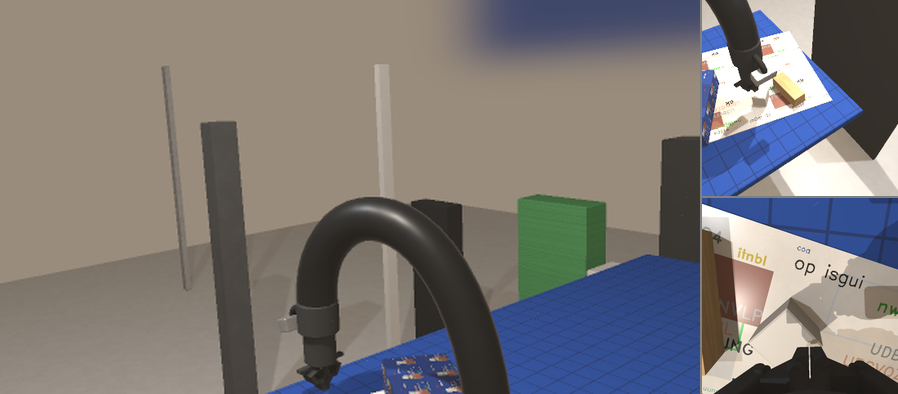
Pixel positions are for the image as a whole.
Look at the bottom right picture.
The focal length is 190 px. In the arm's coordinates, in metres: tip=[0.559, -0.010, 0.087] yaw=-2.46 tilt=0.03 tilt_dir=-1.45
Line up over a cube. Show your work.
Cube: pixel (785, 334)
Going straight down, the gripper lands at: (808, 340)
Offset right in the picture ≈ -0.015 m
Offset up in the picture ≈ 0.005 m
Picture right, in the arm's axes = (cos(yaw), sin(yaw)) = (cos(-2.46), sin(-2.46)) = (-0.777, -0.630)
Picture up, in the arm's axes = (-sin(yaw), cos(yaw)) = (0.630, -0.777)
Move = offset right × picture right + offset up × picture up = -0.015 × (-0.777, -0.630) + 0.005 × (0.630, -0.777) = (0.015, 0.006) m
Goal = tip + move = (0.559, -0.010) + (0.015, 0.006) = (0.574, -0.004) m
Distance to move = √(0.015² + 0.006²) = 0.016 m
Already lined up (within 0.02 m)? 0.016 < 0.02, so yes
